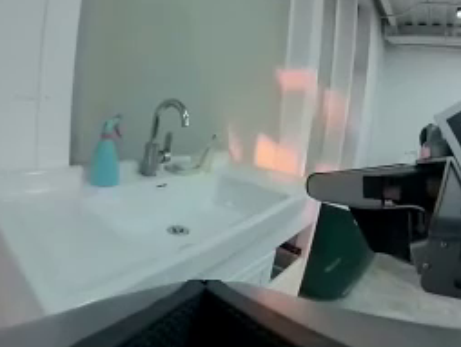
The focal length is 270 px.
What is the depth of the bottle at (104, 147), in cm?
75.6
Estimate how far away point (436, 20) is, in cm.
374.6
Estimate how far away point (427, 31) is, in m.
3.953
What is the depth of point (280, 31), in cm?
186.9
